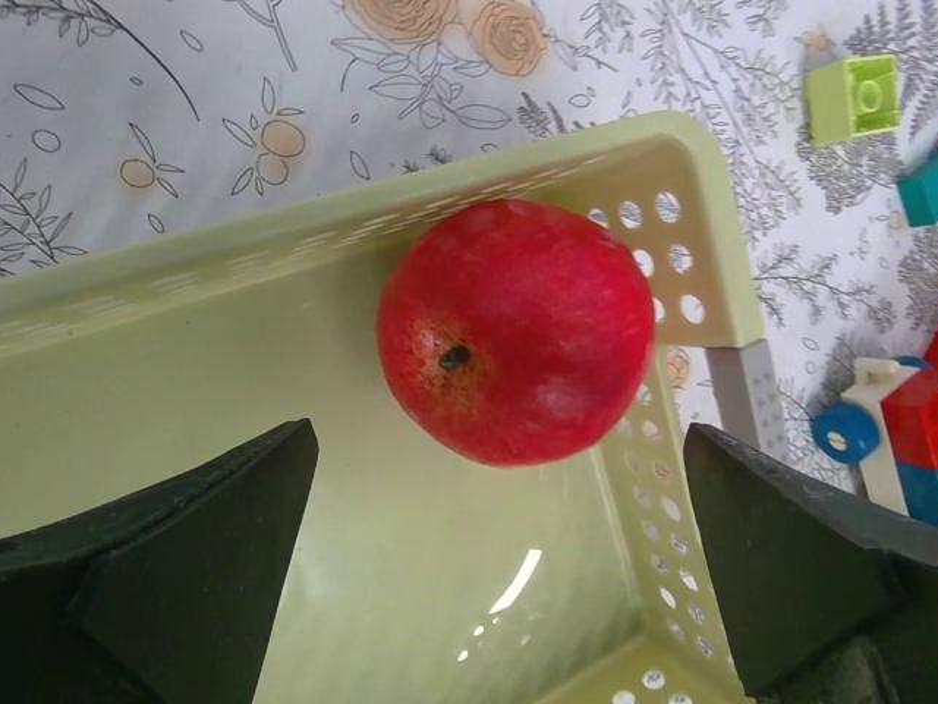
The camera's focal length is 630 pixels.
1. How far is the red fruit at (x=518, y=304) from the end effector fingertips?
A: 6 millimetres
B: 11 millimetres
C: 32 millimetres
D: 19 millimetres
C: 32 millimetres
